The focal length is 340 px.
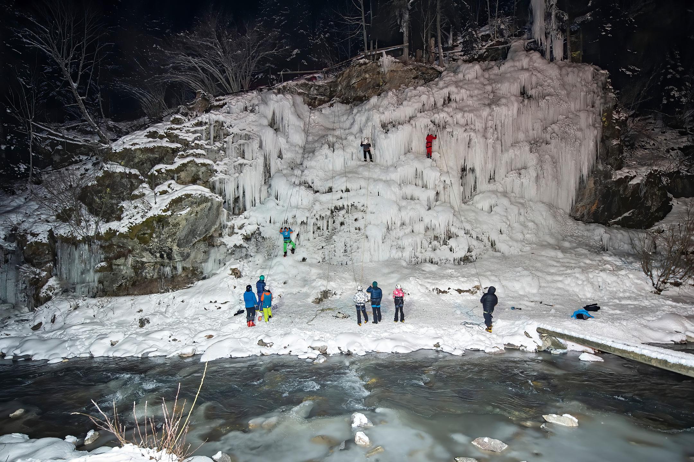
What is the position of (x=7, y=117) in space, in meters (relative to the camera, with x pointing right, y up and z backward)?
(-19.77, 6.61, -19.81)

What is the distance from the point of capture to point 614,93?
59.5ft

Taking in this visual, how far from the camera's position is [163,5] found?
3266 cm

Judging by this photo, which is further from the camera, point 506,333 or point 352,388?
point 506,333

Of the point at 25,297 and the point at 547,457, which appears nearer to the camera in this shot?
the point at 547,457

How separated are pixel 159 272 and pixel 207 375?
756 centimetres

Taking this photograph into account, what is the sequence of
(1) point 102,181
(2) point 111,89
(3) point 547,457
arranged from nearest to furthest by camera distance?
1. (3) point 547,457
2. (1) point 102,181
3. (2) point 111,89

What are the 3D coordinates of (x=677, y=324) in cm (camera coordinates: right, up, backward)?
(984, -279, -1012)

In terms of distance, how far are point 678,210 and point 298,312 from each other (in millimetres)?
19716

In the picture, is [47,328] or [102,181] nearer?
[47,328]

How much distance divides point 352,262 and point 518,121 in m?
10.9

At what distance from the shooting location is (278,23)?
3491 cm

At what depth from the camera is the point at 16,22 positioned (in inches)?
830

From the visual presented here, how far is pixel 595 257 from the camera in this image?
14.6m

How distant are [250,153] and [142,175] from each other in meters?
4.98

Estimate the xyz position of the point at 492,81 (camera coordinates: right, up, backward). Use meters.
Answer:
(7.67, 7.85, -17.91)

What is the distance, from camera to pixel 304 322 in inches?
458

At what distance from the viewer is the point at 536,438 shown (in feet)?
18.2

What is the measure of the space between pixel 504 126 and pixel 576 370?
12490 millimetres

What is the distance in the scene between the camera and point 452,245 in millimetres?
15570

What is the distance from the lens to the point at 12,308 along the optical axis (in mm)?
13438

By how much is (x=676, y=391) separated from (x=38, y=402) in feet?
45.0

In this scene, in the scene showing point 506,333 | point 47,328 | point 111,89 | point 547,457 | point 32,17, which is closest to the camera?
point 547,457
